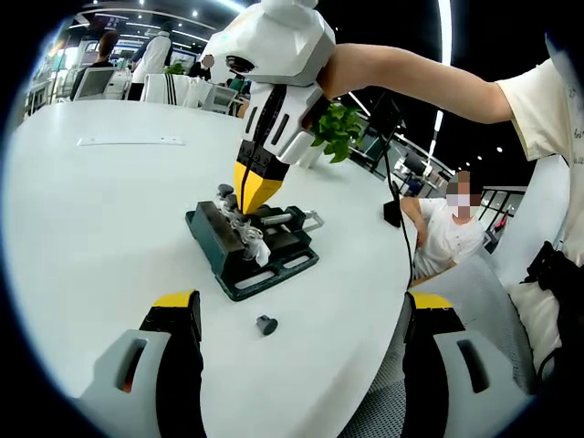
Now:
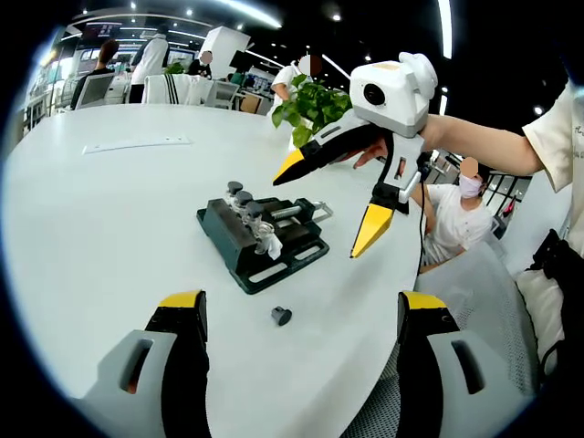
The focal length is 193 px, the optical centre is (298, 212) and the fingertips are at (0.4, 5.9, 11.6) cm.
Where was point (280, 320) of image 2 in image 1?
[265, 329]
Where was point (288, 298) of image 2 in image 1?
[275, 307]
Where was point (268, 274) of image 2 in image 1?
[255, 281]
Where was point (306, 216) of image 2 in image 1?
[296, 225]
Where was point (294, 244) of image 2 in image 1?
[282, 252]
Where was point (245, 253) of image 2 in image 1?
[232, 258]
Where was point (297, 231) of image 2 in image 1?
[287, 239]
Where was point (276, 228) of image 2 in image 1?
[264, 234]
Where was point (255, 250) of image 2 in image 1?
[243, 256]
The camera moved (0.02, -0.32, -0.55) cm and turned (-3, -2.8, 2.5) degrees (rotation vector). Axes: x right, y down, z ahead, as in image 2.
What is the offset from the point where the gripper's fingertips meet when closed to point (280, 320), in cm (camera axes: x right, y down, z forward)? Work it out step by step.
In image 1: (265, 329)
Lens distortion: too large to triangulate
Depth by eye ≈ 15.7 cm
Right of the camera ≈ -1.7 cm
Down from the camera ≈ 10.0 cm
From the fingertips = (right, down, depth) − fingertips = (-1.7, 10.0, 15.7) − (0.4, 5.9, 11.6) = (-2.1, 4.1, 4.1) cm
Between the fingers? no
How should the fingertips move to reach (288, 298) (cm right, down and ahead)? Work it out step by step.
In image 1: (275, 307)
Lens distortion: small
Without the rotation = (275, 307) rotated by (3, 2.8, -2.5) degrees = (289, 295)
Parallax in y = 295 − 298 = -3 px, too small to triangulate
Depth by eye ≈ 19.3 cm
Right of the camera ≈ -1.1 cm
Down from the camera ≈ 9.4 cm
From the fingertips = (right, down, depth) − fingertips = (-1.1, 9.4, 19.3) − (0.4, 5.9, 11.6) = (-1.5, 3.5, 7.7) cm
Between the fingers? no
